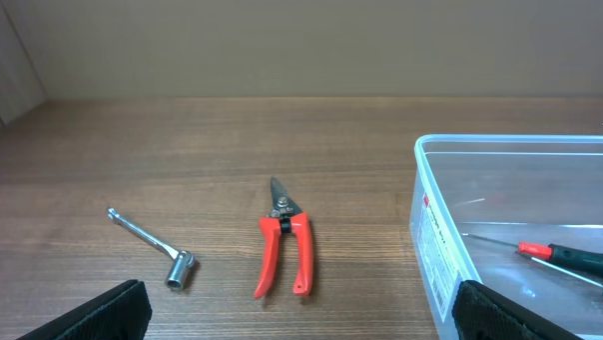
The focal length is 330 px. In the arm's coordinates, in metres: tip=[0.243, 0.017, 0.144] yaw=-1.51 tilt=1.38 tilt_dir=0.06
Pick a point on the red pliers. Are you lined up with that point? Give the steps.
Red pliers: pixel (287, 219)
Where the gripper would land, going straight down: below the image
Error right in the image: about -0.020 m
Error up in the image: about 0.191 m
Image right, in the arm's axes = (cos(yaw), sin(yaw)) = (cos(-1.51), sin(-1.51)) = (0.061, -0.998)
Image up, in the arm's axes = (-sin(yaw), cos(yaw)) = (0.998, 0.061)
Move = error right * image right + error up * image up = -0.020 * (0.061, -0.998) + 0.191 * (0.998, 0.061) = (0.189, 0.032) m
Goal = tip + move = (0.243, 0.017) + (0.189, 0.032) = (0.432, 0.049) m
Distance to move = sqrt(0.189^2 + 0.032^2) = 0.192 m
Lined up (within 0.02 m)? 0.192 >= 0.02, so no
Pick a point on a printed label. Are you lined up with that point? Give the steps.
Printed label: pixel (441, 271)
Where the gripper would land, going straight down: below the image
Error right in the image: about 0.088 m
Error up in the image: about 0.075 m
Image right, in the arm's axes = (cos(yaw), sin(yaw)) = (cos(-1.51), sin(-1.51)) = (0.061, -0.998)
Image up, in the arm's axes = (-sin(yaw), cos(yaw)) = (0.998, 0.061)
Move = error right * image right + error up * image up = 0.088 * (0.061, -0.998) + 0.075 * (0.998, 0.061) = (0.080, -0.083) m
Goal = tip + move = (0.243, 0.017) + (0.080, -0.083) = (0.323, -0.066) m
Distance to move = sqrt(0.080^2 + (-0.083)^2) = 0.115 m
Lined up (within 0.02 m)? 0.115 >= 0.02, so no
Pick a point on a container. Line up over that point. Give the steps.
Container: pixel (513, 189)
Where the gripper would land, going straight down: below the image
Error right in the image: about 0.200 m
Error up in the image: about 0.185 m
Image right, in the arm's axes = (cos(yaw), sin(yaw)) = (cos(-1.51), sin(-1.51)) = (0.061, -0.998)
Image up, in the arm's axes = (-sin(yaw), cos(yaw)) = (0.998, 0.061)
Move = error right * image right + error up * image up = 0.200 * (0.061, -0.998) + 0.185 * (0.998, 0.061) = (0.197, -0.188) m
Goal = tip + move = (0.243, 0.017) + (0.197, -0.188) = (0.440, -0.171) m
Distance to move = sqrt(0.197^2 + (-0.188)^2) = 0.272 m
Lined up already (within 0.02 m)? 0.272 >= 0.02, so no
